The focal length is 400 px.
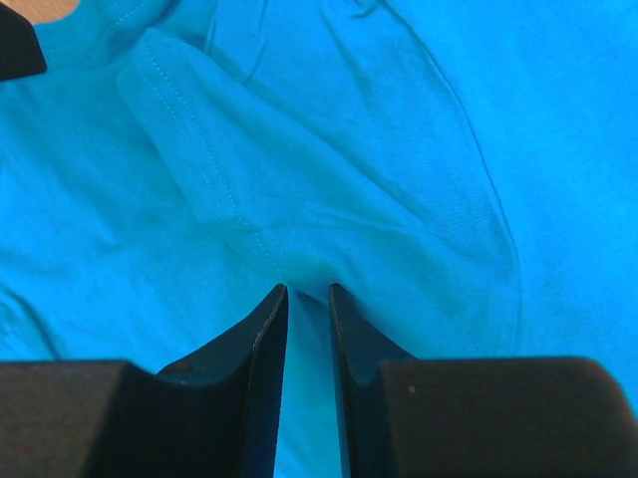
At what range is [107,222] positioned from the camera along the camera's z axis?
0.176 meters

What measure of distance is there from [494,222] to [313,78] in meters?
0.082

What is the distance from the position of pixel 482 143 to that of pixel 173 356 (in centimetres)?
15.1

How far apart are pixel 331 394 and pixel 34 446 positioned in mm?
134

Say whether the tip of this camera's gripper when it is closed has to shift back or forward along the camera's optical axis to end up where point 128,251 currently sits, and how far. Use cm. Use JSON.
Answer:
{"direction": "forward", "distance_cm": 2.5}

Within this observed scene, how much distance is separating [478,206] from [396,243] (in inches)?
1.20

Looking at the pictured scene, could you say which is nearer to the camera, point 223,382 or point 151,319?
point 223,382

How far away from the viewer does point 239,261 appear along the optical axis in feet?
0.524

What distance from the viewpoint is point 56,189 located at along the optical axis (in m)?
0.182

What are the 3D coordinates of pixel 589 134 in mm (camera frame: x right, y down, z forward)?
(86, -34, 125)

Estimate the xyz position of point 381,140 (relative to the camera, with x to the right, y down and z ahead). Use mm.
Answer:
(21, -36, 140)

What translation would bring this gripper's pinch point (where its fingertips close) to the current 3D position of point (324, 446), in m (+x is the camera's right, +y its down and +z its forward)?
(0.007, 0.063, 0.007)

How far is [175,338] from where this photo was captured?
171mm

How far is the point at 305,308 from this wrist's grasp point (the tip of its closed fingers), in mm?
7

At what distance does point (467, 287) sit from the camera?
13.5cm

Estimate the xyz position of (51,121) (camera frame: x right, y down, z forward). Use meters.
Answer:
(-0.124, -0.055, 0.179)

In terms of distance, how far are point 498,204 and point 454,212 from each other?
0.048 feet

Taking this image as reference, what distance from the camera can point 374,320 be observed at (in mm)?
146

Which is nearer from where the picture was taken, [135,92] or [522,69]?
[522,69]

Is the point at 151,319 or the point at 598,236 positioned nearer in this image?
the point at 598,236

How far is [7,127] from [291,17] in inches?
5.83

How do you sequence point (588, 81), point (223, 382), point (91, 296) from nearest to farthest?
point (223, 382) < point (588, 81) < point (91, 296)

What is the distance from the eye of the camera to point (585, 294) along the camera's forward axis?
0.128 m

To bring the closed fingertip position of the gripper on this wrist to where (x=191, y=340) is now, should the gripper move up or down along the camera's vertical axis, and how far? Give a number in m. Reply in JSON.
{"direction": "down", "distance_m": 0.023}

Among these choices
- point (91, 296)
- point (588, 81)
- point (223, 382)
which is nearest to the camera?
point (223, 382)

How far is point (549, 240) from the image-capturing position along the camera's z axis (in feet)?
0.422

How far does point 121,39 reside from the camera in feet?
0.535
